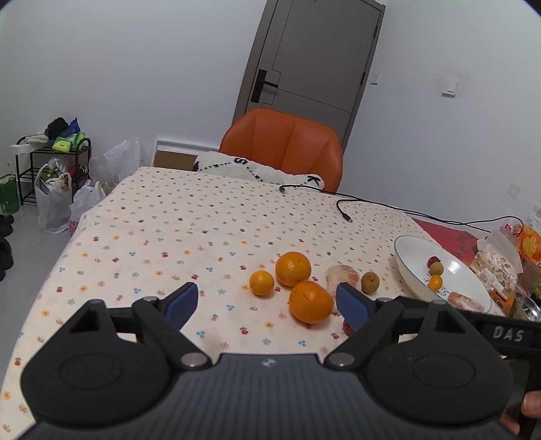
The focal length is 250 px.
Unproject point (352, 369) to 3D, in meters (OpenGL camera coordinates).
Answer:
(0.022, -0.038, -0.056)

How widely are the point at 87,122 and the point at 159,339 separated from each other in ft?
6.259

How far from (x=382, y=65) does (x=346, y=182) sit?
3.103ft

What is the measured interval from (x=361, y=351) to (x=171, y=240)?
26.5cm

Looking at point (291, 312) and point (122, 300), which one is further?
point (291, 312)

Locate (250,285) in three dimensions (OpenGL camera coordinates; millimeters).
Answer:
(-18, -59, -244)

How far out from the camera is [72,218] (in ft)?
3.659

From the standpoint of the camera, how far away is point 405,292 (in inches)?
12.40

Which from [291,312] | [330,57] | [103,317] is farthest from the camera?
[330,57]

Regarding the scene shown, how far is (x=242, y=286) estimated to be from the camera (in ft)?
0.830

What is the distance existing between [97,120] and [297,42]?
1470mm

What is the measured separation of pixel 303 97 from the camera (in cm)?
158.5

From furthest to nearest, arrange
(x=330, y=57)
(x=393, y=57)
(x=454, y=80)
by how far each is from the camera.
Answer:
(x=330, y=57)
(x=393, y=57)
(x=454, y=80)

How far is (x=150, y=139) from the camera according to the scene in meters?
1.509

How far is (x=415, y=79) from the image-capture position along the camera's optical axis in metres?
1.116

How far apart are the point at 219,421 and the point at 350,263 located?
33.2cm

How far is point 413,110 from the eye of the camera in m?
1.165

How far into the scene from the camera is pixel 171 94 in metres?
1.395

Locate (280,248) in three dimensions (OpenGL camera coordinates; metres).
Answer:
(0.015, -0.030, -0.335)

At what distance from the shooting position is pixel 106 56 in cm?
111.9

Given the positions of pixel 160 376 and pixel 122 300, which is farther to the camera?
pixel 122 300

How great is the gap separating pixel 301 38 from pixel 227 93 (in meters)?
0.652

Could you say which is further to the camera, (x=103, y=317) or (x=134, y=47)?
(x=134, y=47)
